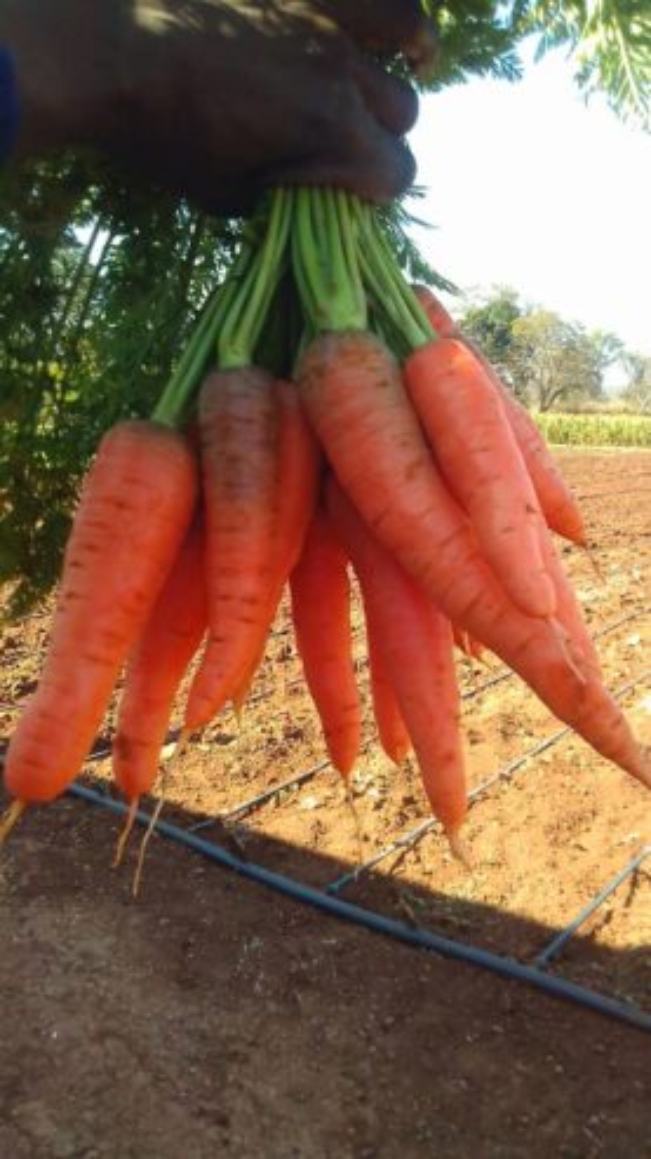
(1) Q: distance between pixel (323,88) and the carrot seen at (421,506)?
Solution: about 15.4 cm
(2) i need the depth for the carrot seen at (421,506)
Solution: about 57.4 cm
(3) The green carrot stem seen at (200,346) — depth?
Solution: about 55.8 cm
(4) How far back from the lens is pixel (323,88)?
Solution: about 54.3 cm
(5) depth of pixel (309,177)
Solution: about 55.0 cm
(6) Depth to pixel (226,511), please.
Solution: about 56.0 cm
